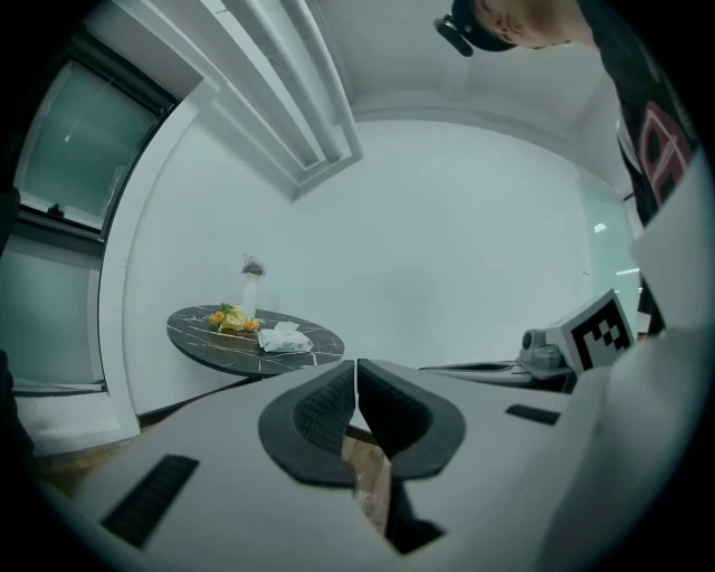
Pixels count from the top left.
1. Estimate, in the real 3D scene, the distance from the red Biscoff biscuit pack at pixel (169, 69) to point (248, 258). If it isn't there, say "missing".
missing
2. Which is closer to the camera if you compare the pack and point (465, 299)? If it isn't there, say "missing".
The pack
